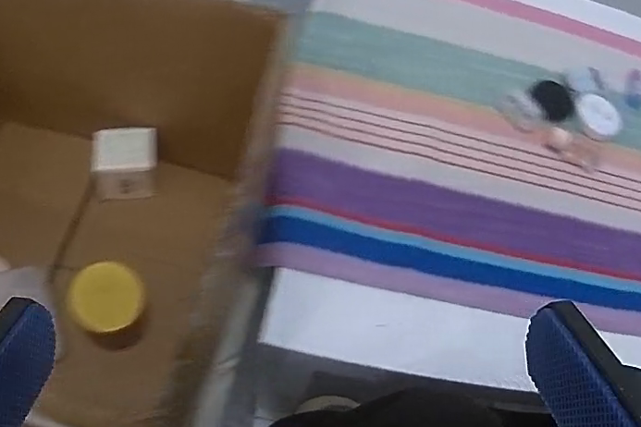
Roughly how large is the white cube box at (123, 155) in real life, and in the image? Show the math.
Real size ~ 6.4 cm
Edges: (123, 128), (123, 198)
Size in the image = 198 - 128 = 70 px
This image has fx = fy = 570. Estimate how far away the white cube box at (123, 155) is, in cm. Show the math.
Distance from the camera = focal length * real size / size in the image = 570 * 6.4 / 70 = 52.1 cm
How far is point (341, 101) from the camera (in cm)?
55.5
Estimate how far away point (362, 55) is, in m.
0.593
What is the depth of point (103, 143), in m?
0.484
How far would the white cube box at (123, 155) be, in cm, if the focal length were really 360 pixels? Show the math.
Distance from the camera = focal length * real size / size in the image = 360 * 6.4 / 70 = 32.9 cm
